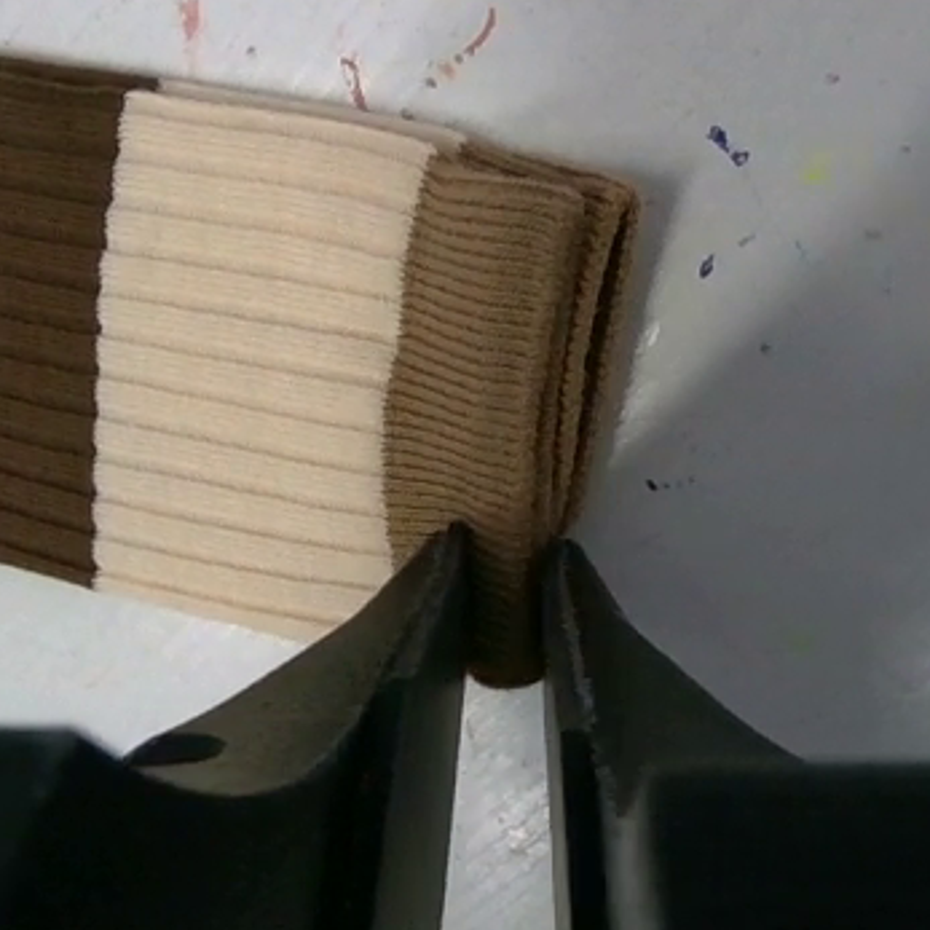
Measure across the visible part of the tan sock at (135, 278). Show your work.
Real span ≈ 7.9 cm
Opposite edges: (67, 577), (179, 86)
Span in the image = √((179 − 67)² + (577 − 86)²) = 504 px
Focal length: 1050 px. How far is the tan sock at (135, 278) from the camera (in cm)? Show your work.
Depth = focal length × real span / span in the image = 1050 × 7.9 / 504 = 16.5 cm
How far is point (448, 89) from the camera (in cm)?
14.3
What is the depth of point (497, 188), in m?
0.136
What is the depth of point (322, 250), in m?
0.148
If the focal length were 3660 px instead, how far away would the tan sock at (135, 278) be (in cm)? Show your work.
Depth = focal length × real span / span in the image = 3660 × 7.9 / 504 = 57.4 cm
